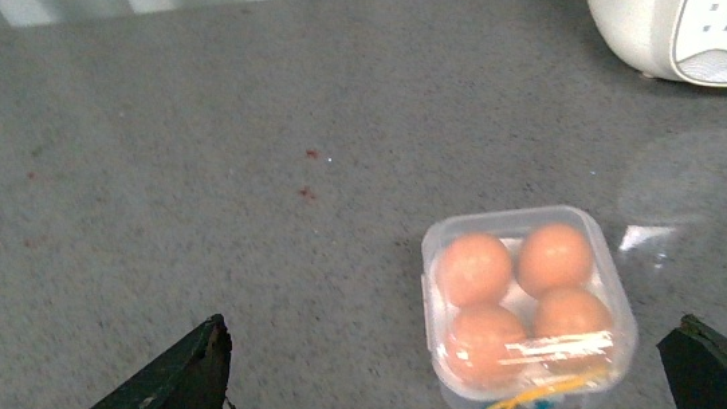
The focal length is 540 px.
Is it a move to the right to line the TCP up with the smooth orange-brown egg at pixel (479, 356)?
(A) Yes
(B) No
Answer:
A
If the end effector travels 50 mm straight along where it's pointed, does it stop short of the smooth orange-brown egg at pixel (479, 356)?
(A) Yes
(B) No
Answer:
A
Do the fingers need to come up or go down in the wrist cam's view to aim at the smooth orange-brown egg at pixel (479, 356)?
(A) down
(B) up
Answer:
A
